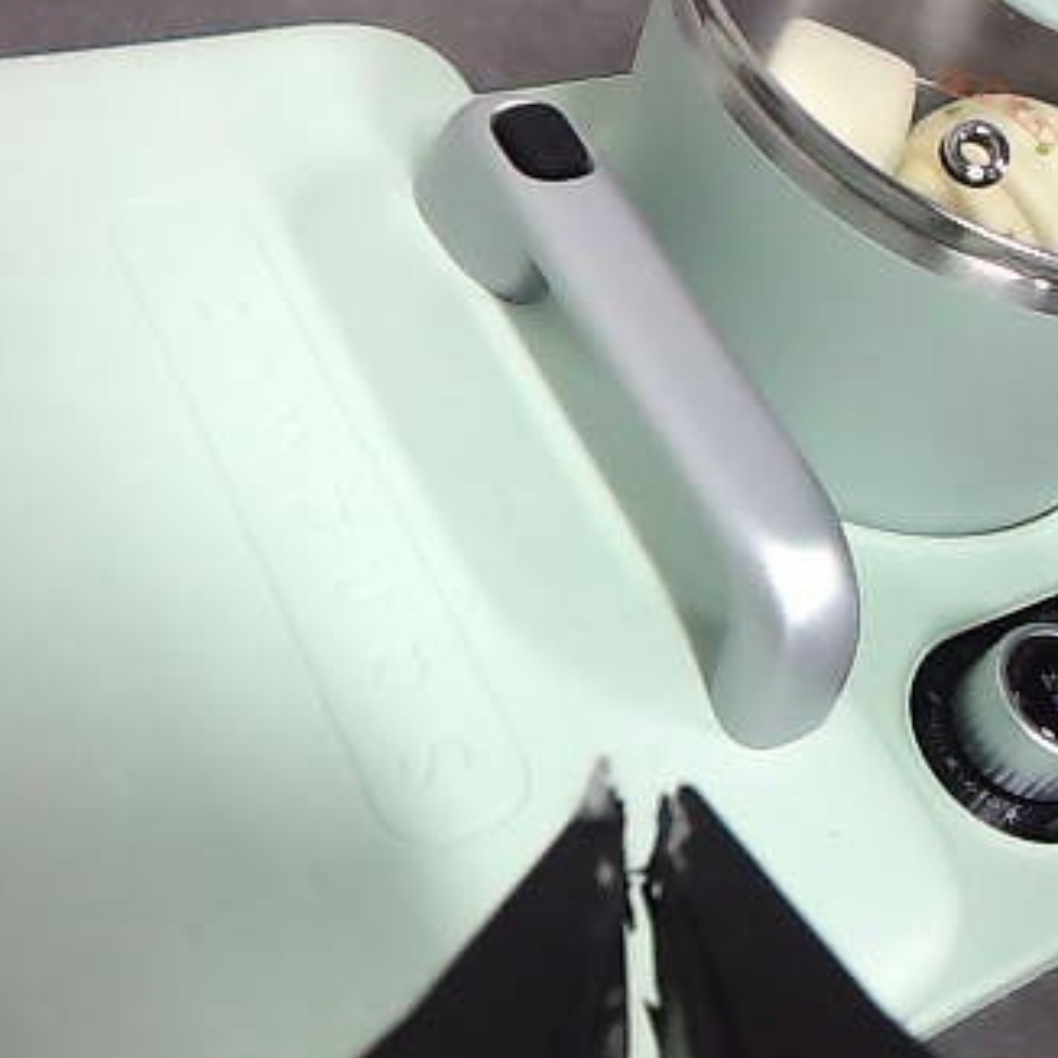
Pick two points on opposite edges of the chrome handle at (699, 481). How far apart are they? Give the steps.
True size ~ 13.7 cm
Edges: (475, 98), (829, 703)
Size in pixels = sqrt((829 - 475)**2 + (703 - 98)**2) = 701 px
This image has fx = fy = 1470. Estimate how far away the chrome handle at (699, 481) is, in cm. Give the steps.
Depth = focal length * true size / size in pixels = 1470 * 13.7 / 701 = 28.7 cm
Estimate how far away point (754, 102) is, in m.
0.291
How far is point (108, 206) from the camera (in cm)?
29.7
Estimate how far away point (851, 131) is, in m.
0.324
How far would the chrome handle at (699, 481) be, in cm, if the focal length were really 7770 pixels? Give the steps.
Depth = focal length * true size / size in pixels = 7770 * 13.7 / 701 = 151.9 cm
